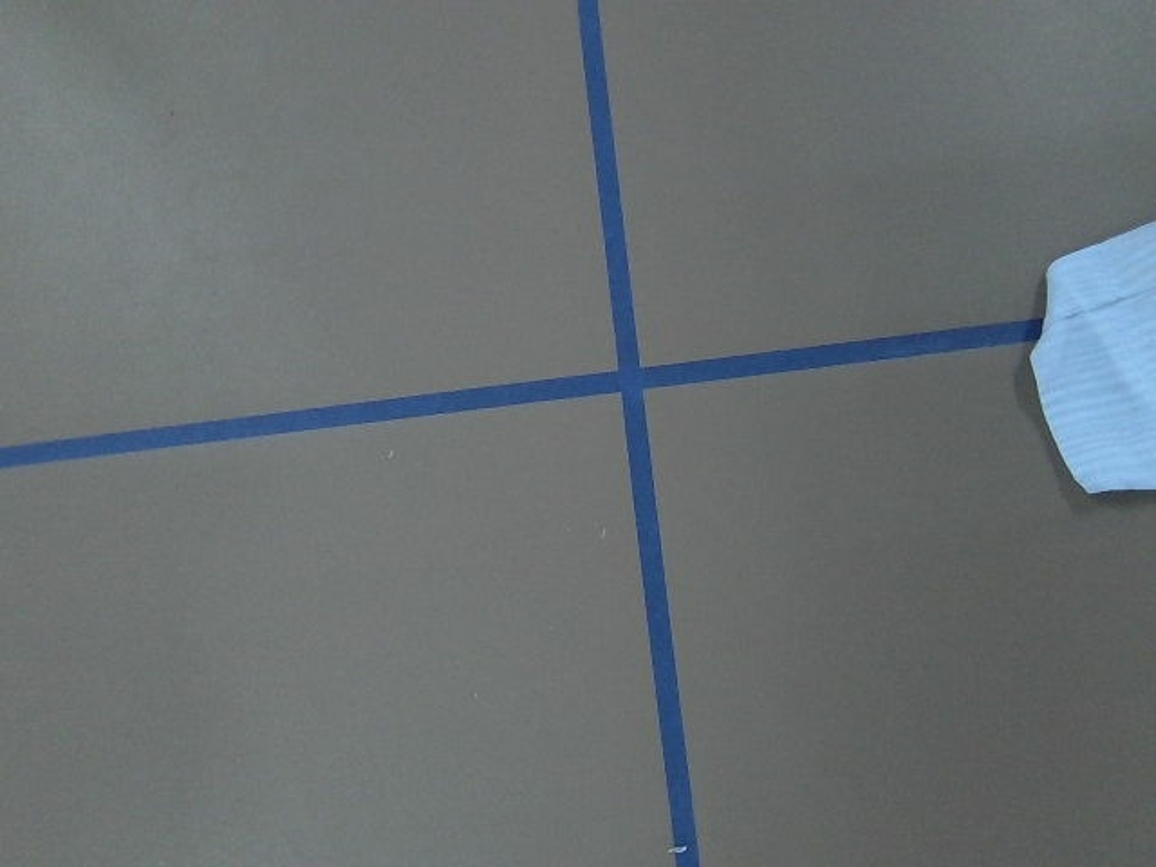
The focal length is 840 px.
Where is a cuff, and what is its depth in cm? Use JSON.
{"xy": [1106, 360], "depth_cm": 36.5}
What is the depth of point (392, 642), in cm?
38.2
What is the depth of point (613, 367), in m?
0.387
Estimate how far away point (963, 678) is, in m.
0.363
